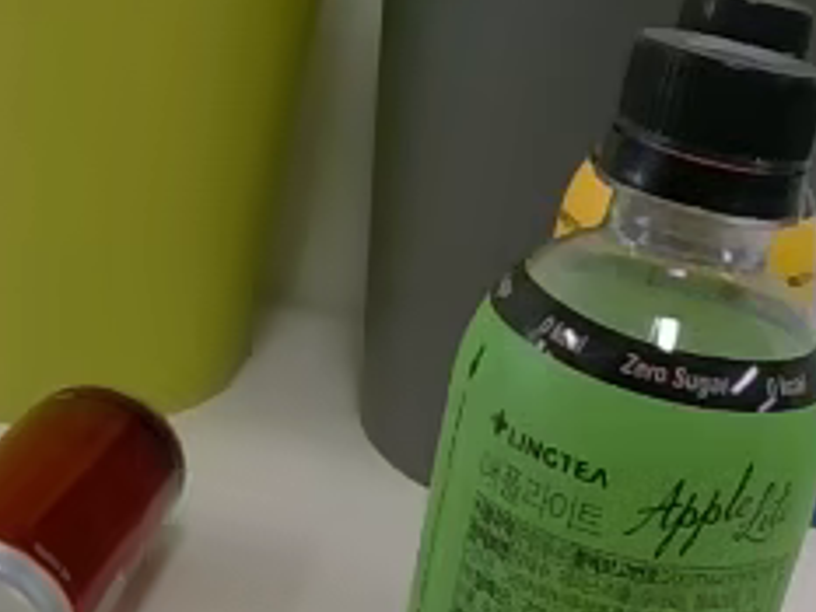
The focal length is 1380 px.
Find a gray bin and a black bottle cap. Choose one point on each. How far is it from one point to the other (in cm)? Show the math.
Gray bin: pixel (509, 5), depth ≈ 42.0 cm
Black bottle cap: pixel (709, 124), depth ≈ 19.2 cm
Gap across the image ≈ 10.3 cm
Depth gap = 42.0 − 19.2 = 22.8 cm
Total distance = √(gap across the image² + depth gap²) = √(10.3² + 22.8²) = 25.0 cm
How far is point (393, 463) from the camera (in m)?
0.53
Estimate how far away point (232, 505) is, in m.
0.47
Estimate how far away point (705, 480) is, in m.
0.20
